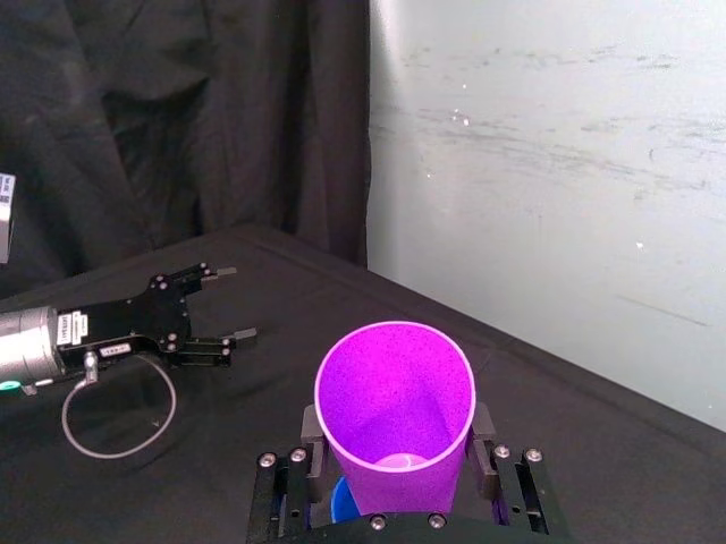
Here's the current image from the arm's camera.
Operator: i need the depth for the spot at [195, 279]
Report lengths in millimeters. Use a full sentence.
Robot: Measured from the camera, the spot at [195, 279] is 416 millimeters away.
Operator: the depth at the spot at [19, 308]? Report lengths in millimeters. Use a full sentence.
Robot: The range from the camera to the spot at [19, 308] is 637 millimeters.
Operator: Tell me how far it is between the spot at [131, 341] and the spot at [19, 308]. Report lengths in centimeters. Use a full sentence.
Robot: In the real scene, the spot at [131, 341] and the spot at [19, 308] are separated by 41.7 centimeters, point to point.
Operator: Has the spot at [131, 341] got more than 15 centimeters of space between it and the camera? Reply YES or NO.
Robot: YES
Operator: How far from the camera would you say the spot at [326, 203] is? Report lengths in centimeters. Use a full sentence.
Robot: The spot at [326, 203] lies at roughly 94.3 centimeters from the camera.
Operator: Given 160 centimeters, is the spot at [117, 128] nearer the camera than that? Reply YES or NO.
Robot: YES
